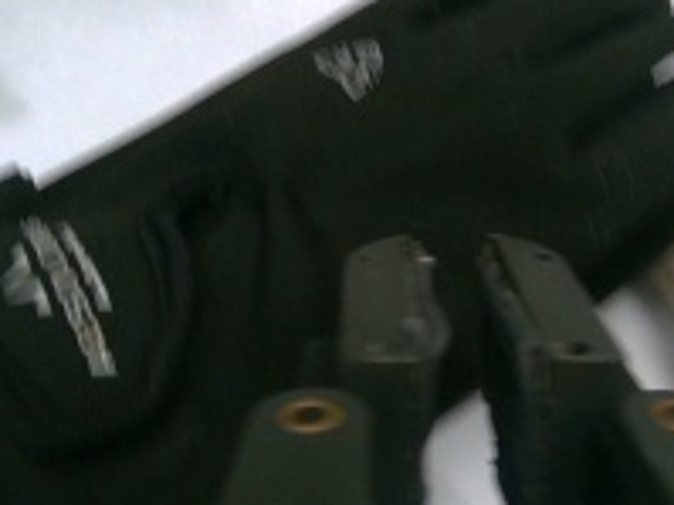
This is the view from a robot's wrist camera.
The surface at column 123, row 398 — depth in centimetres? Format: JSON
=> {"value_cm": 11.9}
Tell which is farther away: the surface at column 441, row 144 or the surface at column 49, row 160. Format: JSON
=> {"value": "surface at column 49, row 160"}
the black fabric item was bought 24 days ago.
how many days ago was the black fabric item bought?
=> it was bought 24 days ago.
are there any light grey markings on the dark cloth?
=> yes, there are a few light grey markings on it.
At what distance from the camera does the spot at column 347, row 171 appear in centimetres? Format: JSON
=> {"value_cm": 16.2}
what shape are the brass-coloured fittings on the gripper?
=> round, like rings
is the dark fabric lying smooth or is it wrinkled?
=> it's wrinkled, with some folds in it.
